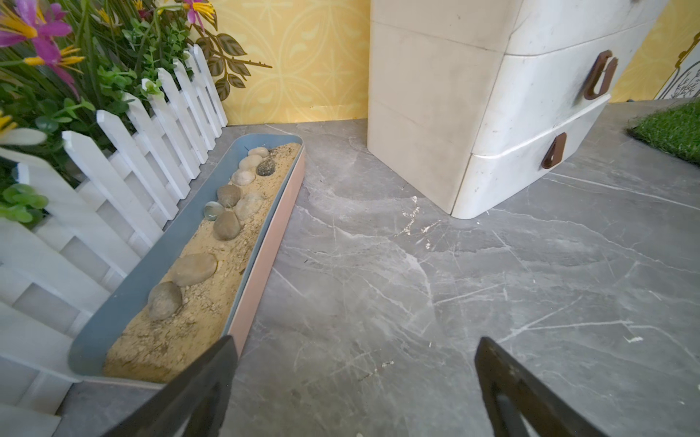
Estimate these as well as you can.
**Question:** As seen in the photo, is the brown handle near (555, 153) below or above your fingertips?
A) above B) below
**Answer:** A

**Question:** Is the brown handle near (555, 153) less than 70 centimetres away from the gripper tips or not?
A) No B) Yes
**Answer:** B

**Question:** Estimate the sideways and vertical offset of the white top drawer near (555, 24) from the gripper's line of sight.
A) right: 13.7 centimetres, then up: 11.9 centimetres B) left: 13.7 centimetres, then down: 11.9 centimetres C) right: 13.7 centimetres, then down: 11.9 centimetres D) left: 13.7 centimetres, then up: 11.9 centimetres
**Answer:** A

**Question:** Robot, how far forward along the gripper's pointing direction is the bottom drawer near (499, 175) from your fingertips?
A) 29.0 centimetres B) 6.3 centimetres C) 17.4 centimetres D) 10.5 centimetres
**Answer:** C

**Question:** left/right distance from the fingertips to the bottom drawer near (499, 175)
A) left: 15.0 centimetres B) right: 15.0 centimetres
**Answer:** B

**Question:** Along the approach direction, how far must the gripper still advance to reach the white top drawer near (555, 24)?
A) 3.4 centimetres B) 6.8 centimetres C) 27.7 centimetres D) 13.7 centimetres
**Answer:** D

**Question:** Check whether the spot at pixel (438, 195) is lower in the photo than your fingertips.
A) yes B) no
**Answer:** B

